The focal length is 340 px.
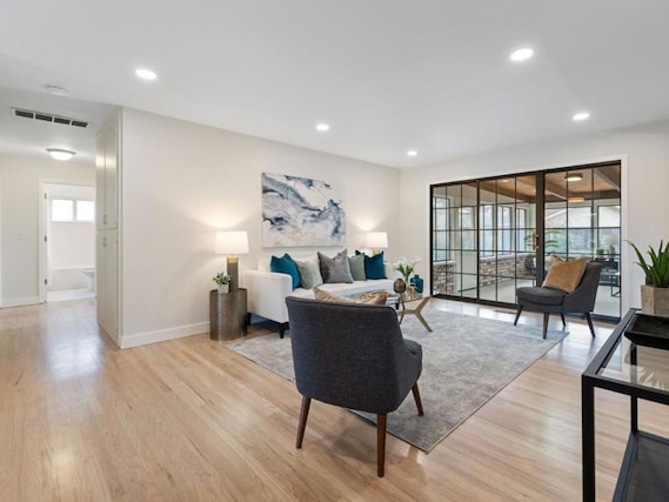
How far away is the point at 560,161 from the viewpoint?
179 inches

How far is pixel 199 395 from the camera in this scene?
2446 millimetres

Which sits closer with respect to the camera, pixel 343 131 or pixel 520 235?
pixel 343 131

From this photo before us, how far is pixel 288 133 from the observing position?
4.33 meters

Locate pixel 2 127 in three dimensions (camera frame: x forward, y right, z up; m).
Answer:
(4.18, -3.94, 1.47)

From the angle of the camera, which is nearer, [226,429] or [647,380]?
[647,380]

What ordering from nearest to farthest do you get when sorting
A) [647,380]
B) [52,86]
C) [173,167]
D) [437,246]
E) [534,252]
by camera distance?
[647,380] → [52,86] → [173,167] → [534,252] → [437,246]

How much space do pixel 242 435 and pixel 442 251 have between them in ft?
16.3

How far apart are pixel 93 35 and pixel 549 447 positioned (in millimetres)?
3687

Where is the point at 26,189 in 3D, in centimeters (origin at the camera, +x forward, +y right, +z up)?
(572, -501, 100)

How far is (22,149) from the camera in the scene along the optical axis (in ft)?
17.2

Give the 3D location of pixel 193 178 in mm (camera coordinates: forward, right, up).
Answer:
(3957, -1611, 834)

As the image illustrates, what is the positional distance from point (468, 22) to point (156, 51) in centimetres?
211

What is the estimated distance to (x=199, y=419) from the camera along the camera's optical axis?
213cm

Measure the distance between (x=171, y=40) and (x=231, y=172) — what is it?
2007mm

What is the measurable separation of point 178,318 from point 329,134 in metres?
2.86

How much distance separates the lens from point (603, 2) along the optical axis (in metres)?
1.89

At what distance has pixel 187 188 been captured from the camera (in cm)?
392

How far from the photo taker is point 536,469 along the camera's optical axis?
1.61m

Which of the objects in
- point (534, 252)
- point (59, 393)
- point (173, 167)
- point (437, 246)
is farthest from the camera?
point (437, 246)

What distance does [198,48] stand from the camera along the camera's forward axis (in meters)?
2.41

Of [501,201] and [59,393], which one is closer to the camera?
[59,393]

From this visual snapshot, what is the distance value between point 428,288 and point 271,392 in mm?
4308
